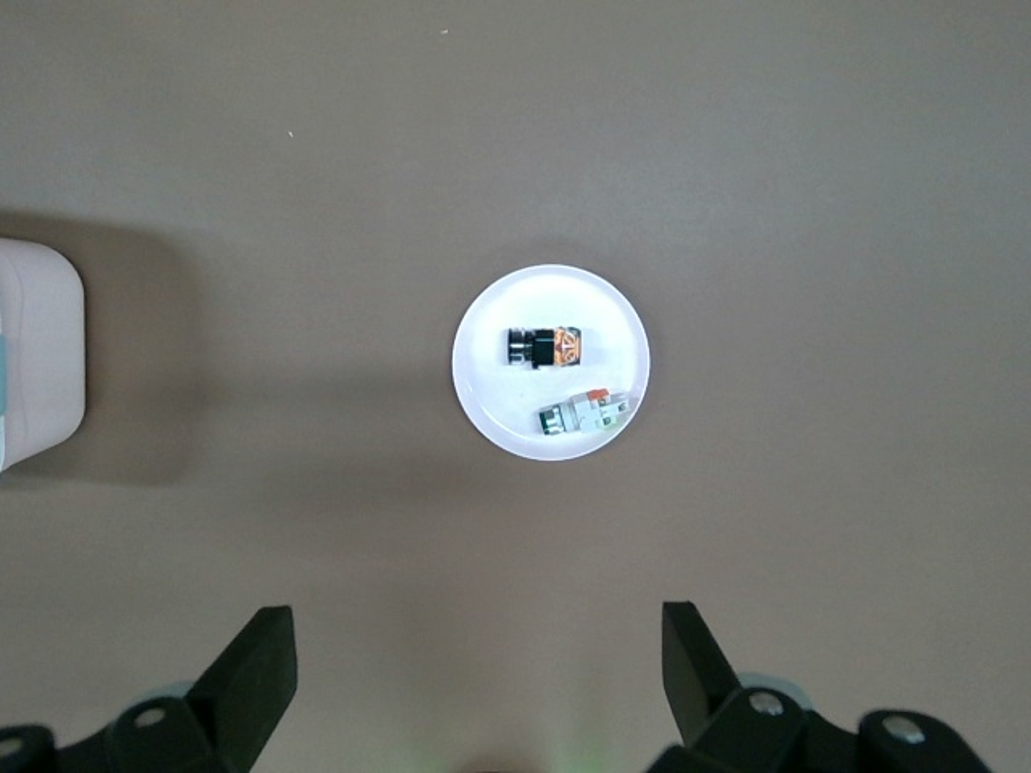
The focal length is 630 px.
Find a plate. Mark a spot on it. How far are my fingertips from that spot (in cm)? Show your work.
Where the fingertips would meet: pixel (477, 615), depth ≈ 16.4 cm
Plate: pixel (503, 395), depth ≈ 60.3 cm
Forward = object depth - fingertip depth = 60.3 - 16.4 = 43.9 cm
Right of the fingertips ≈ -0.4 cm
Down from the fingertips ≈ -5.4 cm
Straight-line distance = √(forward² + right² + down²) = √(43.9² + (-0.4)² + (-5.4)²) = 44.2 cm
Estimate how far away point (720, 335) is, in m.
0.592
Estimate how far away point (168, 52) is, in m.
0.560
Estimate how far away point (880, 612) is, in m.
0.636
